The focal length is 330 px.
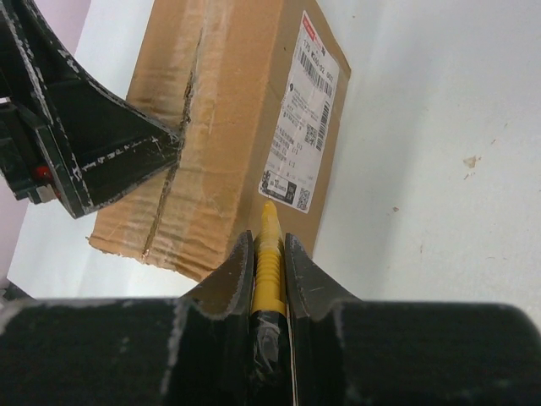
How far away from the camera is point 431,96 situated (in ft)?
0.887

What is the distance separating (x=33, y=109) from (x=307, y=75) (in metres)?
0.160

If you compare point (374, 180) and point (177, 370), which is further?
point (374, 180)

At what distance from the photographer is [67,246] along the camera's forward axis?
0.486 metres

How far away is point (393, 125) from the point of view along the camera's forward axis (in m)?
0.282

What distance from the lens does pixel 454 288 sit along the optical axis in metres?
0.240

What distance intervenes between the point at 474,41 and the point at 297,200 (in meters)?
0.192

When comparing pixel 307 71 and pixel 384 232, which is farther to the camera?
pixel 384 232

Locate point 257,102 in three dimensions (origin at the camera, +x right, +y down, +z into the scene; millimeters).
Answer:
(-10, -58, 189)

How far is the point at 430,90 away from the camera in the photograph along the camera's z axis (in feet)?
0.891

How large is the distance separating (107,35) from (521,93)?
0.567 meters

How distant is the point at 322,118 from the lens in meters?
0.262

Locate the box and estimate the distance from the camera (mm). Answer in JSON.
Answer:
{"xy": [212, 110], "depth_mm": 201}

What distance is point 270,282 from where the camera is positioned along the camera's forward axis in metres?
0.107

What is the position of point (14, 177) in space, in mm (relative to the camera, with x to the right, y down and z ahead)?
(-130, -14, 164)

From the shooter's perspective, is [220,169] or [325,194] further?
[325,194]

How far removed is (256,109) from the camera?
188 millimetres

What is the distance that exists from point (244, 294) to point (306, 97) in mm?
180

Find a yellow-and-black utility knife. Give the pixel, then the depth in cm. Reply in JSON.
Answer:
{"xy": [269, 240], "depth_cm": 13.6}
